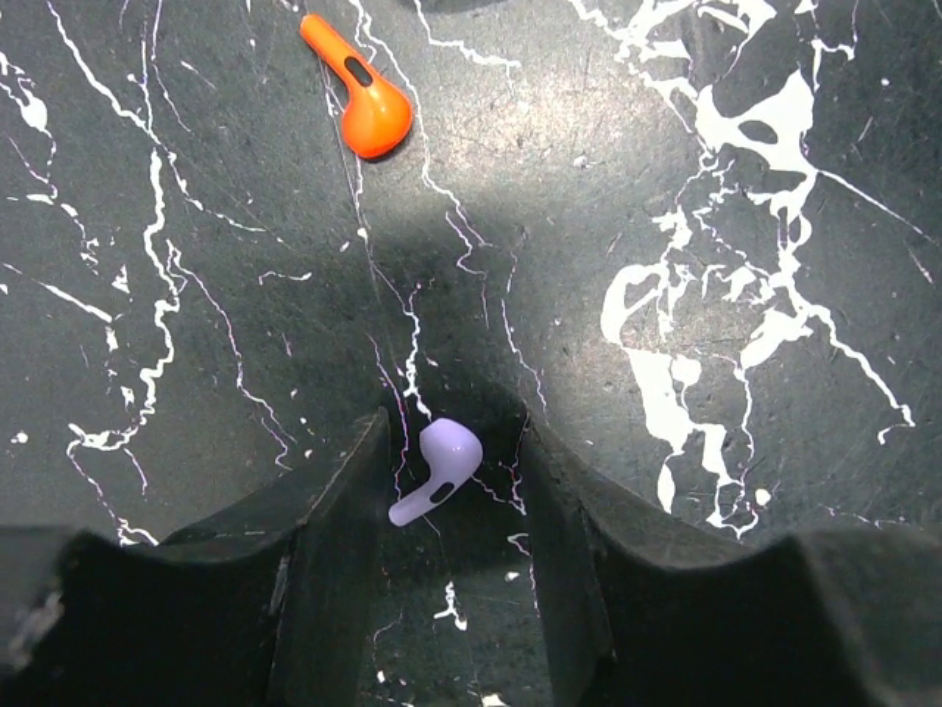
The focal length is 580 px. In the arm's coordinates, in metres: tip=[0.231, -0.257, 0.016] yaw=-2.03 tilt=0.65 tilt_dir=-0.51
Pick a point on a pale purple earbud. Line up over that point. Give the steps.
Pale purple earbud: pixel (452, 452)
Going straight down, the gripper lands at: (453, 428)
Error right in the image ≈ 0.000 m
Error up in the image ≈ -0.007 m
Image right, in the arm's axes = (cos(yaw), sin(yaw)) = (cos(-2.03), sin(-2.03)) = (-0.443, -0.896)
Image up, in the arm's axes = (-sin(yaw), cos(yaw)) = (0.896, -0.443)
Move = error right * image right + error up * image up = 0.000 * (-0.443, -0.896) + (-0.007) * (0.896, -0.443) = (-0.006, 0.003) m
Goal = tip + move = (0.231, -0.257) + (-0.006, 0.003) = (0.225, -0.254) m
Distance to move = sqrt((-0.006)^2 + 0.003^2) = 0.007 m
Lined up already (within 0.02 m)? 0.007 < 0.02, so yes
